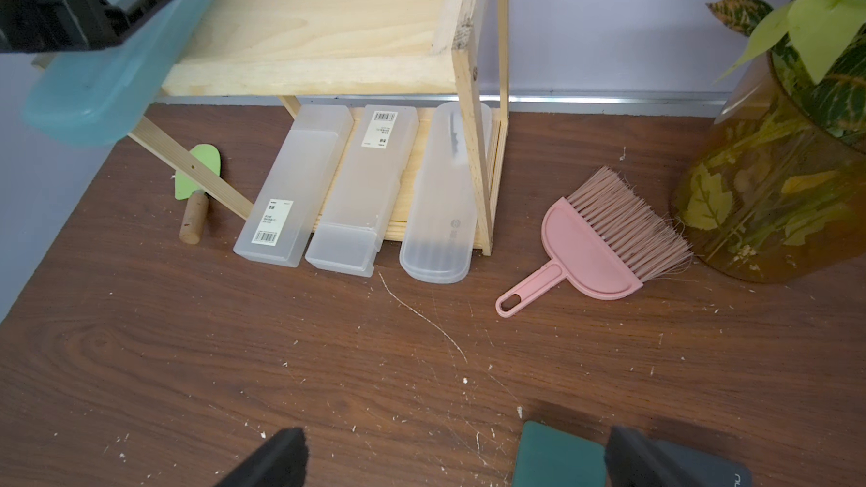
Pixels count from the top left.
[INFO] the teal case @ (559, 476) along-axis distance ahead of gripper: 0.104 m.
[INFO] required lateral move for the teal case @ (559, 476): Right.
